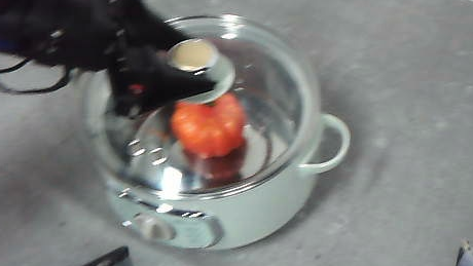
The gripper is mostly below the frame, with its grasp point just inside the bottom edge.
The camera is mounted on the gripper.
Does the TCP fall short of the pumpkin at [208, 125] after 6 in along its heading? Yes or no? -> yes
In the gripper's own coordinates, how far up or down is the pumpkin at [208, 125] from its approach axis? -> down: 2.4 in
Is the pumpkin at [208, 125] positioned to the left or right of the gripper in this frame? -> left
